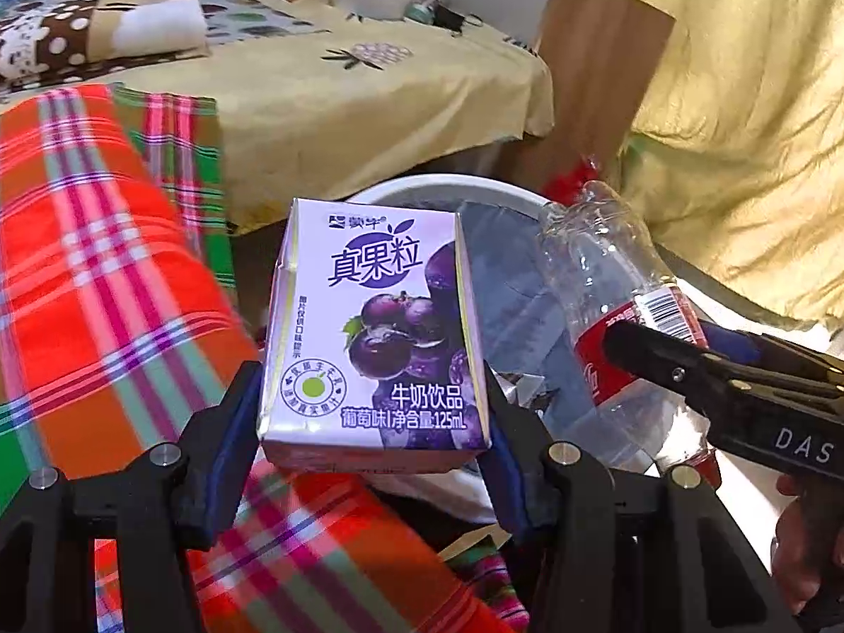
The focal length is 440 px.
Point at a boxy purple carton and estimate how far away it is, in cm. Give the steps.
Location: (373, 352)
Opposite edges: (269, 332), (480, 350)
Apparent size = sqrt((480 - 269)^2 + (350 - 332)^2) = 212 px
Real size: about 5.0 cm
Distance from the camera = focal length * real size / apparent size = 440 * 5.0 / 212 = 10.4 cm
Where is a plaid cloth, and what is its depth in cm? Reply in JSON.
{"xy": [74, 329], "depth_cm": 16.7}
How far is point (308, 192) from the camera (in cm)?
65.2
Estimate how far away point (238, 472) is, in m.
0.082
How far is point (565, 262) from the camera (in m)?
0.189
